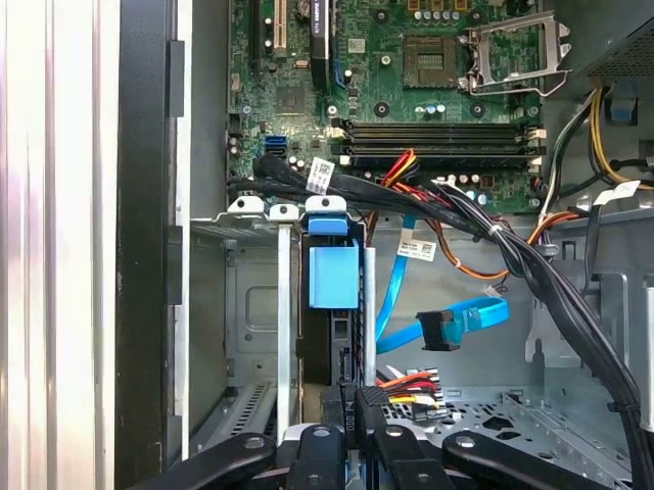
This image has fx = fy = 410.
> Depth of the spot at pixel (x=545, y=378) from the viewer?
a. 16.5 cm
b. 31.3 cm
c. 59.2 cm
b.
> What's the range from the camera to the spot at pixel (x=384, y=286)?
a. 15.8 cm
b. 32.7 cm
b.
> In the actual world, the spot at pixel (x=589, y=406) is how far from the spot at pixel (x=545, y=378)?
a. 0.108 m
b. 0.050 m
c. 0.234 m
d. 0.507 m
b.
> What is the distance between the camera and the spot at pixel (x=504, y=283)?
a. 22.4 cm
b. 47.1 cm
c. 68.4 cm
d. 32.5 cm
d.
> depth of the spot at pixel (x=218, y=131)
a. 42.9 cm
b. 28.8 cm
b.
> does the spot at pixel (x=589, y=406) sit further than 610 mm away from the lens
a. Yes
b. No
b.
